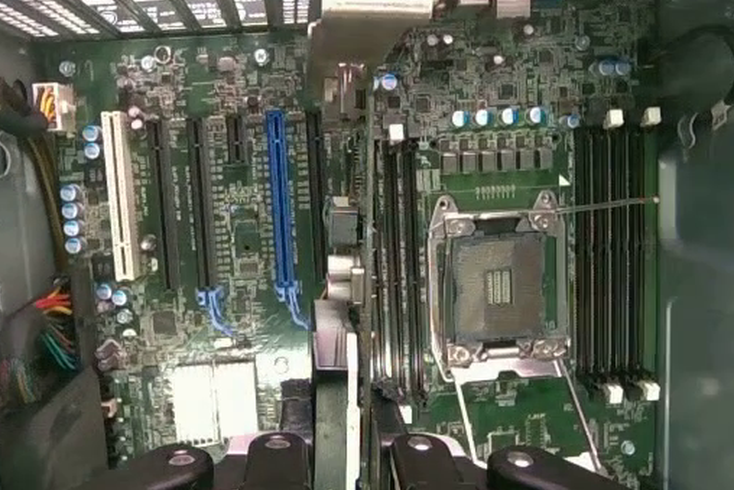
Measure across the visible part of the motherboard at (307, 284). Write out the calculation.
Physical size ≈ 30.5 cm
Endpoints: (94, 313), (655, 238)
Size in the image = √((655 - 94)² + (313 - 238)²) = 566 px
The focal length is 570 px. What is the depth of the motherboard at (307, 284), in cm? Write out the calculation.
Depth = focal length · physical size / size in the image = 570 · 30.5 / 566 = 30.7 cm
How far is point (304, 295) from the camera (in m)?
0.304
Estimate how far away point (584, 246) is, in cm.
30.7
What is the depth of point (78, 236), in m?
0.296
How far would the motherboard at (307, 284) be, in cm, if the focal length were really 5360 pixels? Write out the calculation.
Depth = focal length · physical size / size in the image = 5360 · 30.5 / 566 = 288.8 cm
